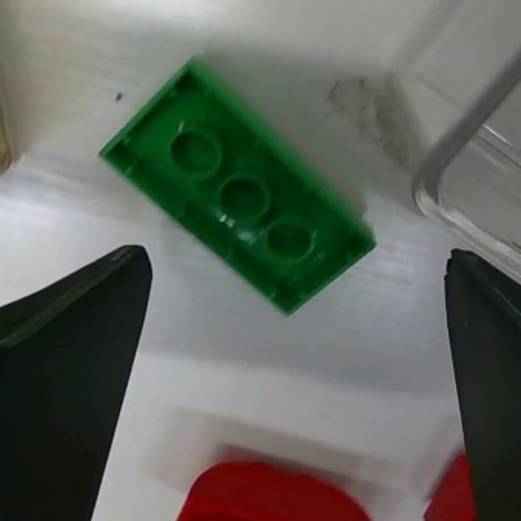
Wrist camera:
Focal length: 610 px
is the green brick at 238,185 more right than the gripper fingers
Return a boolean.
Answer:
false
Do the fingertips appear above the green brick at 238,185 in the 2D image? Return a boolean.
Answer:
false
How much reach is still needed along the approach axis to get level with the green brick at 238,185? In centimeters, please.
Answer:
around 1.4 cm
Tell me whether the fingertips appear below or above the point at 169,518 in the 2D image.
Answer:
above
